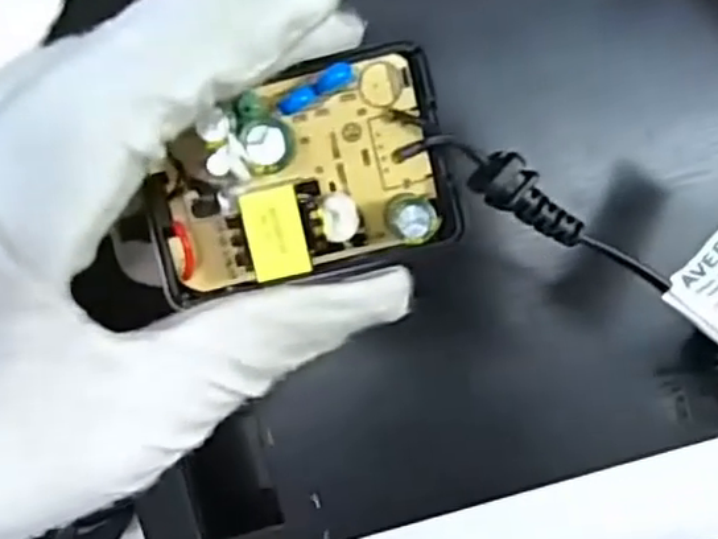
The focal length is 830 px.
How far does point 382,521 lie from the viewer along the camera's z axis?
21.6 centimetres

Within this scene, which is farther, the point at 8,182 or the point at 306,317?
the point at 306,317

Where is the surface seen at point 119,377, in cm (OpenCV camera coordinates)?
(-4.1, 1.8, 14.2)

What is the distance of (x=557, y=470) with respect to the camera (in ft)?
0.721

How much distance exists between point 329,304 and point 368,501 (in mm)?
84

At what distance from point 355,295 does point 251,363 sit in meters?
0.023

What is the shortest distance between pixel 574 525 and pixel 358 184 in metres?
0.203

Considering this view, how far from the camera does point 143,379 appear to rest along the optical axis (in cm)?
14.4

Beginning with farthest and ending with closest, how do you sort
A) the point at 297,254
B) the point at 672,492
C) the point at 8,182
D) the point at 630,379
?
the point at 672,492
the point at 630,379
the point at 297,254
the point at 8,182

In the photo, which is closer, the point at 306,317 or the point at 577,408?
the point at 306,317

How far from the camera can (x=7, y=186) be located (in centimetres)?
11.8

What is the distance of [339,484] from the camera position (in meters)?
0.215

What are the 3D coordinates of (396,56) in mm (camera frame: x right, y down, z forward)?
(7, -39, 152)

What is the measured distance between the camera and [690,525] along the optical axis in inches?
11.14

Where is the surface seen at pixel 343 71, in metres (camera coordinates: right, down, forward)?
(-0.003, -0.035, 0.147)

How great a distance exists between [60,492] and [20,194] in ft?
0.193

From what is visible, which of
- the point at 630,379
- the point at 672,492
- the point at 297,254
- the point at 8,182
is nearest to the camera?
the point at 8,182

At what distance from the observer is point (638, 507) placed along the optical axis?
0.304m

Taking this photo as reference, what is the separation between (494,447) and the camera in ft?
0.727

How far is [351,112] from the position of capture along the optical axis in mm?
153

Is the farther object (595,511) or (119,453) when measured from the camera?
(595,511)

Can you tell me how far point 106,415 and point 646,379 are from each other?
13.9 cm

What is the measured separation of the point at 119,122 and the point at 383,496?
0.134 meters
